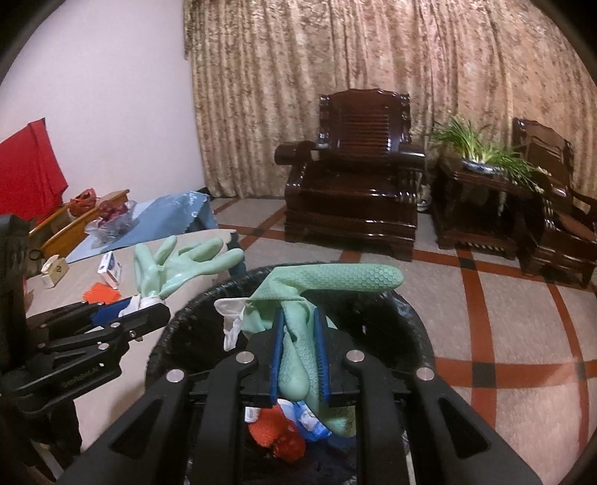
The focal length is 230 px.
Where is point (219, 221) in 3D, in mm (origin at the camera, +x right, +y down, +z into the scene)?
(-714, -297, 1980)

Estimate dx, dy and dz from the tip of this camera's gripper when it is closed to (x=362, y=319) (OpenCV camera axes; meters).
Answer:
(0.089, 0.056, 0.177)

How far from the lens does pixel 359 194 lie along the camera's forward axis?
3.764 ft

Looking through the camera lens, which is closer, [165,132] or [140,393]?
[140,393]

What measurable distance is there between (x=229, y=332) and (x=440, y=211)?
159.2 cm

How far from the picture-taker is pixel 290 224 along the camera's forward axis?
1.438 metres

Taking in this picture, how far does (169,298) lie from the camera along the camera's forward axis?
0.376 metres

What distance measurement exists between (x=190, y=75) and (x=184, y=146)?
95.4 centimetres

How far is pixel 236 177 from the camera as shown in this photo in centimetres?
236.2

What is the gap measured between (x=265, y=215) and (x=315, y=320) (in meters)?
1.903

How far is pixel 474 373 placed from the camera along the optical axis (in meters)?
0.569

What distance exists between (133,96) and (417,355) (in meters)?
2.616

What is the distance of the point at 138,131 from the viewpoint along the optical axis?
61.29 inches

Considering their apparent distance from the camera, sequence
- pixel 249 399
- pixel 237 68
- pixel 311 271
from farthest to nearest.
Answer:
1. pixel 237 68
2. pixel 311 271
3. pixel 249 399

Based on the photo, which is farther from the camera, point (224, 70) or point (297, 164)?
point (224, 70)

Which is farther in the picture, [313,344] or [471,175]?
[471,175]

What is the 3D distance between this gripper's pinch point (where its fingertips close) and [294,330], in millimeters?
20

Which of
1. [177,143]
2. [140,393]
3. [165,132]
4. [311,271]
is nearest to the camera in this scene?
[311,271]

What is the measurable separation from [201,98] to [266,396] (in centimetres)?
290.0

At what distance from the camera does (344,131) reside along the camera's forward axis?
154.6 cm

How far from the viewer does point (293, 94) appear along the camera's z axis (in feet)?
5.643

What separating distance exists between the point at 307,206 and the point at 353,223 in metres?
0.285

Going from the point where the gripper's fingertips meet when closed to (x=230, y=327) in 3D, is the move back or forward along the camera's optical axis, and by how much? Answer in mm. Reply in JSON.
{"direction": "forward", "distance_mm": 23}

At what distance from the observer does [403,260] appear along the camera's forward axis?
1198 mm

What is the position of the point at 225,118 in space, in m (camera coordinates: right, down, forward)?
(-0.780, -1.449, 2.042)

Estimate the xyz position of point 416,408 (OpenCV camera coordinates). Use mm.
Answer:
(38, 50, 55)

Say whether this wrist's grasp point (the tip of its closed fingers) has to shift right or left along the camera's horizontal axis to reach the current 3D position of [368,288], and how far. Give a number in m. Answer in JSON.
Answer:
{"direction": "right", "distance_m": 0.035}
